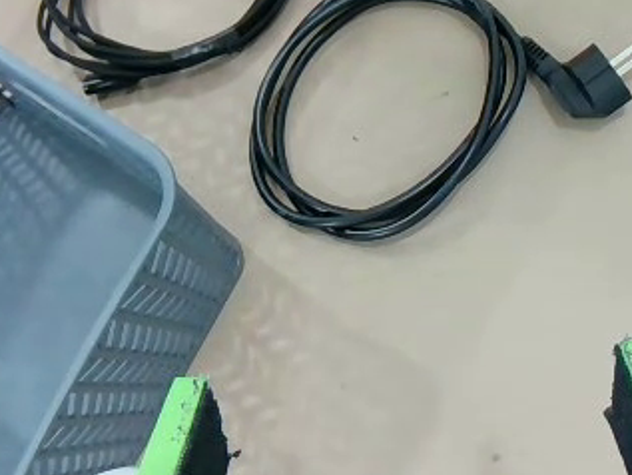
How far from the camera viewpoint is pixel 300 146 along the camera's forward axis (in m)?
0.401

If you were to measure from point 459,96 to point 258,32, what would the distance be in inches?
4.96

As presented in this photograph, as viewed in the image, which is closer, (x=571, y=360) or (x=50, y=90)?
(x=50, y=90)

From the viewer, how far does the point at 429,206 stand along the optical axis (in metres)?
0.367

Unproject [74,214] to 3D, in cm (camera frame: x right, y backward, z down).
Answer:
(-14.5, -41.9, -1.1)

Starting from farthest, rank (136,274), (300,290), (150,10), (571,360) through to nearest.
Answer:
1. (150,10)
2. (300,290)
3. (571,360)
4. (136,274)

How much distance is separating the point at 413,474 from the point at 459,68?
221 mm

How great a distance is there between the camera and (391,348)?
14.57 inches

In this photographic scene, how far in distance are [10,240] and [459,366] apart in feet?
0.910

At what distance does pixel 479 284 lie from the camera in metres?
0.366

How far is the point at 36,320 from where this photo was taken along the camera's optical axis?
0.411 metres

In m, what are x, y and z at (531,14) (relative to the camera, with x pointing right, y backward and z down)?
(0.123, -0.387, -0.127)

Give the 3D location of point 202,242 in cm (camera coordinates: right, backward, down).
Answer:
(-5.1, -32.2, 0.3)

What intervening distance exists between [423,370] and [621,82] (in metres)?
0.180

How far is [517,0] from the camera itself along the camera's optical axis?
1.281 feet

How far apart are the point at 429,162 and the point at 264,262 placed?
0.343ft

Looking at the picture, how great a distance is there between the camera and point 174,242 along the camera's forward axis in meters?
0.289

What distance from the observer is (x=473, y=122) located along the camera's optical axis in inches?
15.10

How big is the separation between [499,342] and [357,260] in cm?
8.5

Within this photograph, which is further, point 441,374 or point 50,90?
point 441,374

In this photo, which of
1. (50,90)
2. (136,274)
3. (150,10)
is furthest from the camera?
(150,10)

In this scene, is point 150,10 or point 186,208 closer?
point 186,208

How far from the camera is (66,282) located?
41.2 cm
